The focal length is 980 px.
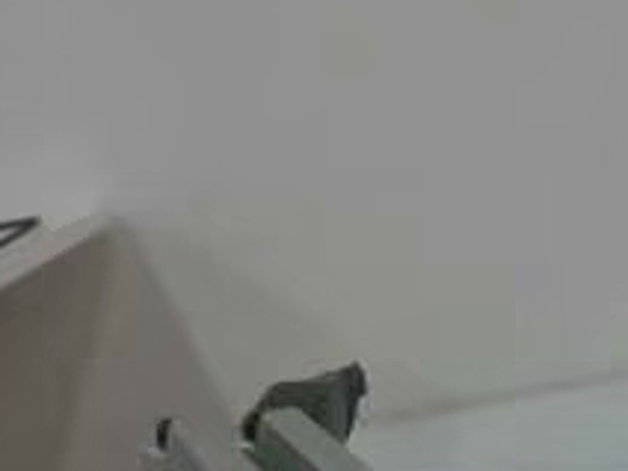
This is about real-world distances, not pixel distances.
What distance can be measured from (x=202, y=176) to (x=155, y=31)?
109 mm

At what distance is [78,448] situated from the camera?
2.768 ft

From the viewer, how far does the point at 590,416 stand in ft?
2.130

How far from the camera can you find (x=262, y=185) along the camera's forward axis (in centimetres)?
73.3

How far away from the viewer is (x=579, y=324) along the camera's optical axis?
0.687 meters

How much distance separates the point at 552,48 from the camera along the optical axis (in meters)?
0.640

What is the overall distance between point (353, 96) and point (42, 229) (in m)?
0.224

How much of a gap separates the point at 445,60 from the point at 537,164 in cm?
9.6

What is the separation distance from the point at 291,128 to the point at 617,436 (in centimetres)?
31.0

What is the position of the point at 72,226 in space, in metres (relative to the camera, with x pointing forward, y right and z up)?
(0.724, -0.161, 0.008)

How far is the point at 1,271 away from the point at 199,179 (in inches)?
6.46

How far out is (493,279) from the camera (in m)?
0.697

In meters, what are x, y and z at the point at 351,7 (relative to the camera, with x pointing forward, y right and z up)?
(0.676, 0.027, 0.158)

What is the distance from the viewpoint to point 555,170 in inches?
26.08

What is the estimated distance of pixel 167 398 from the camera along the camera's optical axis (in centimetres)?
80.6

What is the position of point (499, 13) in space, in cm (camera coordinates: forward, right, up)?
(64.5, 12.5, 15.1)

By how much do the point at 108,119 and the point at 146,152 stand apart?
0.037m

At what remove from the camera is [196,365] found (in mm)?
790
